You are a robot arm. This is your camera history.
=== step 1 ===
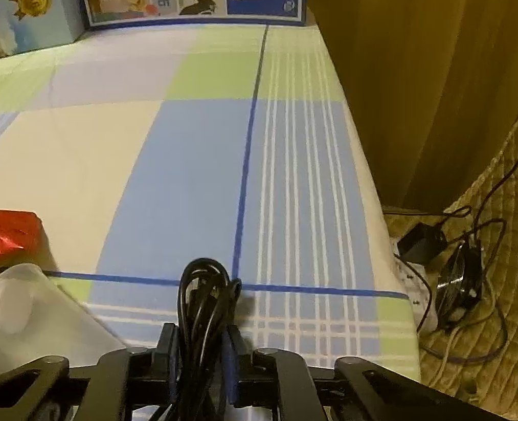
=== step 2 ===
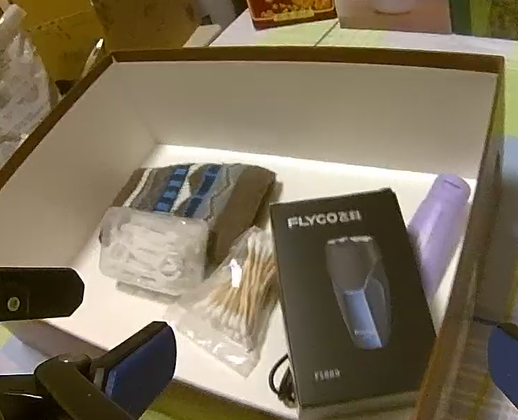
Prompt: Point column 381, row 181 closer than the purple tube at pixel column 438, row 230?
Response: nope

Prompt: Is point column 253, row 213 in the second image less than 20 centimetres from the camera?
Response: nope

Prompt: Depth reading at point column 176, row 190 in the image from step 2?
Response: The depth is 43 centimetres.

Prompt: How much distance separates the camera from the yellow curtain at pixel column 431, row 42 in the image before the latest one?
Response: I'd estimate 53 centimetres.

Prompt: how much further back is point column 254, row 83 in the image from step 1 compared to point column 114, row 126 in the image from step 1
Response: 4 centimetres behind.

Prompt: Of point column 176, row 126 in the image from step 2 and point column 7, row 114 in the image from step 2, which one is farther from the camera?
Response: Point column 7, row 114 in the image from step 2, it's more distant.

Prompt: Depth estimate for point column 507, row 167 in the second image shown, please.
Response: Roughly 38 centimetres.

